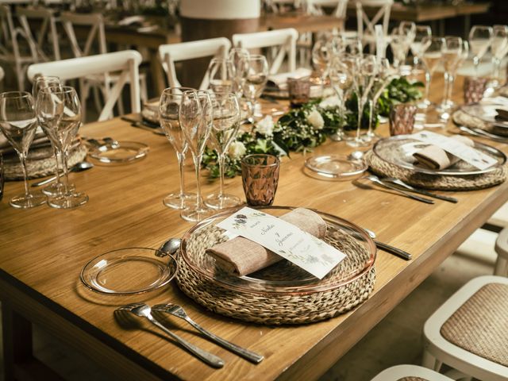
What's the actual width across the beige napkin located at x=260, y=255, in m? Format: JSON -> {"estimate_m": 0.06}
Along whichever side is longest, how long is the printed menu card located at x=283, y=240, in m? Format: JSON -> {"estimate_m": 0.19}
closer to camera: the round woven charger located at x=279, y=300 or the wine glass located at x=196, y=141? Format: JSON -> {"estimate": "round woven charger"}
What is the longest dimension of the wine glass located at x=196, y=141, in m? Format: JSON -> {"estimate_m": 0.24}
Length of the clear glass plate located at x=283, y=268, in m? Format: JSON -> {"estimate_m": 0.32}
